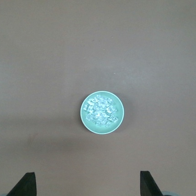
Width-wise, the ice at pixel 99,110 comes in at 0.10 m.
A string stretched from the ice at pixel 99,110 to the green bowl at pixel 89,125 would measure 0.06 m.
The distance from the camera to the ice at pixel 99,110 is 0.57 m.
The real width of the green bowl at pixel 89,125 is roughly 0.14 m.
